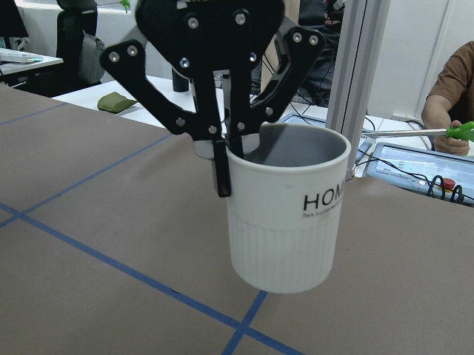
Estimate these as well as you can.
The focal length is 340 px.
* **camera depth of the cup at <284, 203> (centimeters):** 20
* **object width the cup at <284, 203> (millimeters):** 74
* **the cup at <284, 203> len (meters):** 0.12
